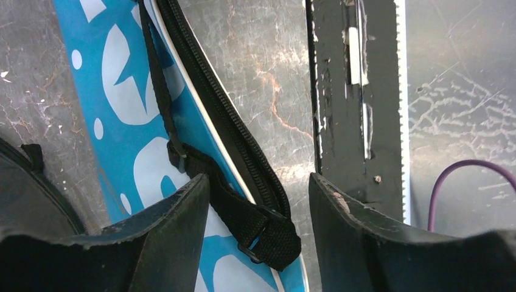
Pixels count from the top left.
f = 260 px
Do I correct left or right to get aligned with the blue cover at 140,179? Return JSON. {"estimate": "left"}
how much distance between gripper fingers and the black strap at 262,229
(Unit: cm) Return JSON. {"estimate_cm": 2.9}
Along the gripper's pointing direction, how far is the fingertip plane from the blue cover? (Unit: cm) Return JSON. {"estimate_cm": 3.0}
